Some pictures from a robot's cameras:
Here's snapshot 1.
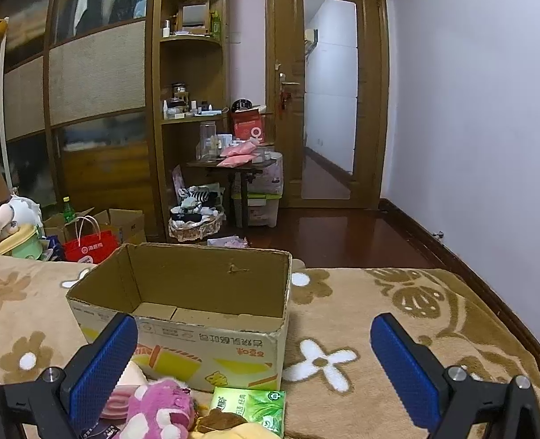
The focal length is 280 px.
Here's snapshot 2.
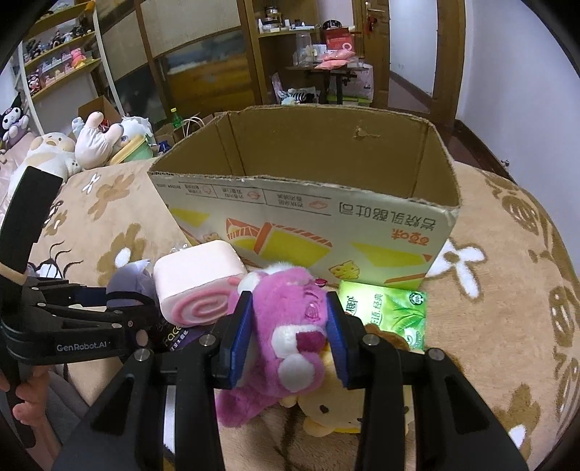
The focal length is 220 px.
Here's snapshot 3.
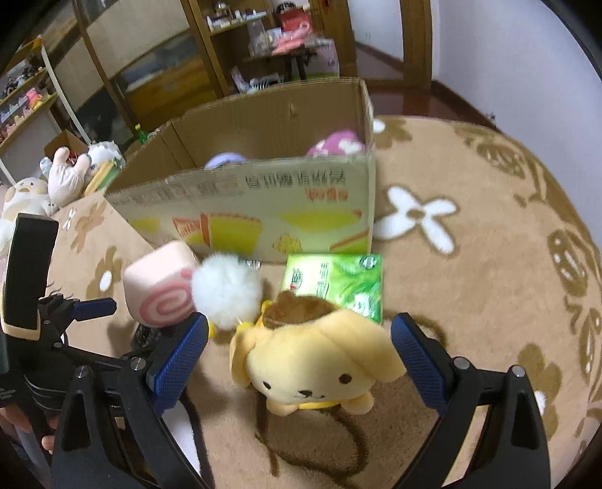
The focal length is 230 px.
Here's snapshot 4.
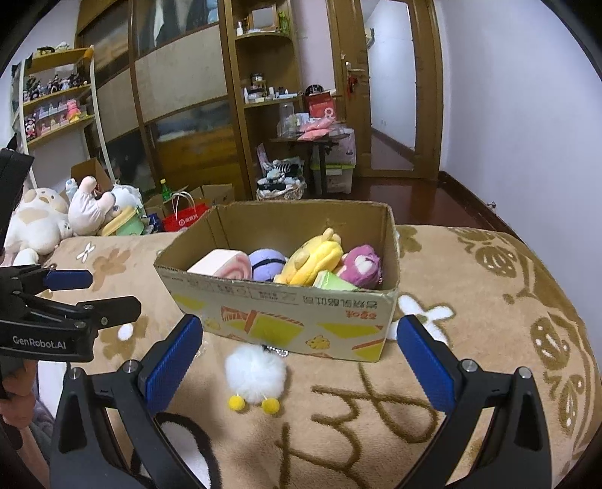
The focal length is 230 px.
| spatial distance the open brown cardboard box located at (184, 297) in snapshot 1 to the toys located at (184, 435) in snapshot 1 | 10 inches |
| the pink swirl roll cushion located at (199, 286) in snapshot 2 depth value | 6 inches |
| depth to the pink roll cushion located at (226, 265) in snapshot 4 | 10 inches |
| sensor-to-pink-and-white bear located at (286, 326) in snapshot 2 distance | 4 inches |
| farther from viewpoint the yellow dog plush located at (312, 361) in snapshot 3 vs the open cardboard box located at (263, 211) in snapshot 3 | The open cardboard box |
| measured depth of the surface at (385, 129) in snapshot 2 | 8 inches |
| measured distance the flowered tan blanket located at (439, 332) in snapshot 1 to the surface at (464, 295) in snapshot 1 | 7 inches |
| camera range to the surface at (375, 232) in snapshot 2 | 5 inches |
